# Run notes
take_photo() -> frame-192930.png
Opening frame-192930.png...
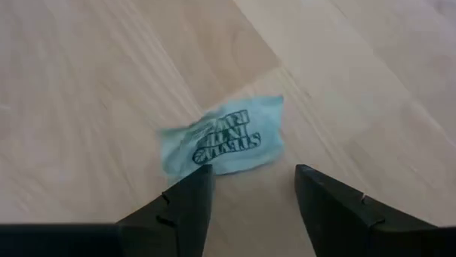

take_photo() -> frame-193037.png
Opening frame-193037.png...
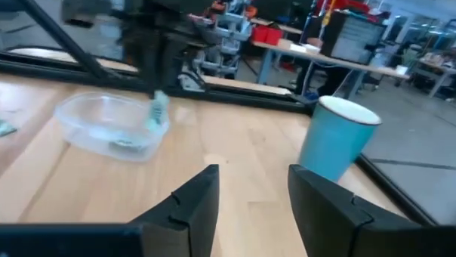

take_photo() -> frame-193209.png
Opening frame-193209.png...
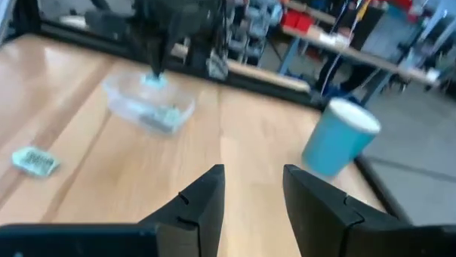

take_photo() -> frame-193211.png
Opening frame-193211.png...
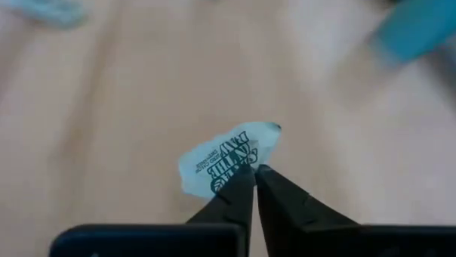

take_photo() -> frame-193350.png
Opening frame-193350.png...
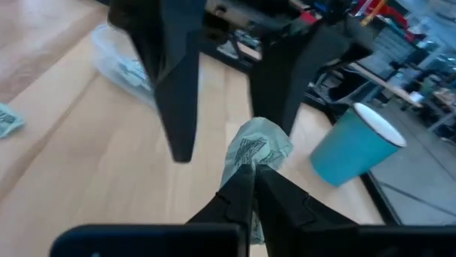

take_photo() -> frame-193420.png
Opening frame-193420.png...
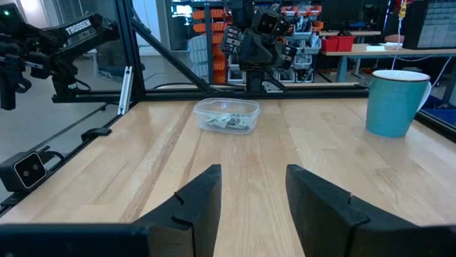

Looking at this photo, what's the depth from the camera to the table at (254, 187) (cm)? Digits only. 35.9
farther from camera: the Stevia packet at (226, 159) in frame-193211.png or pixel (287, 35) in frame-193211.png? pixel (287, 35) in frame-193211.png
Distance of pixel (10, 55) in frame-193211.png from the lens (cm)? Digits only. 15.3
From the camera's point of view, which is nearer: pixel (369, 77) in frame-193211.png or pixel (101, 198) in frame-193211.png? pixel (101, 198) in frame-193211.png
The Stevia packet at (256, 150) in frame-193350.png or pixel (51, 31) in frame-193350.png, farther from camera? pixel (51, 31) in frame-193350.png
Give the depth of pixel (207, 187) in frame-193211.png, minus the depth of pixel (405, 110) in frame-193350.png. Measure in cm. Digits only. -516.2
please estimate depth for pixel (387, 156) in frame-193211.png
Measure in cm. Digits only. 24.5
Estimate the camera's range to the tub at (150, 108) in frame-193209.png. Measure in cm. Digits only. 38.7
